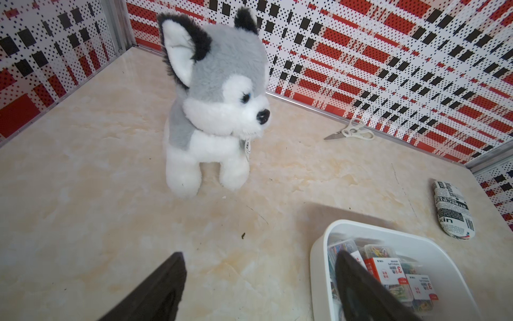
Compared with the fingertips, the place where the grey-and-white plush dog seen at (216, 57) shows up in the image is higher.
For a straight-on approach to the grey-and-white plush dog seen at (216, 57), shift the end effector 3.8 centimetres left and 9.1 centimetres up.
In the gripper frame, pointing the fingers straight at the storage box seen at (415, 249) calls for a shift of 27.8 centimetres right and 19.0 centimetres down.
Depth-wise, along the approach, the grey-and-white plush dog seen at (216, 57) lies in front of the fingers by 12.0 centimetres.
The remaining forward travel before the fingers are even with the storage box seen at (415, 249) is 15.5 centimetres.
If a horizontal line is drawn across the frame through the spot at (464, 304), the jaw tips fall above it.
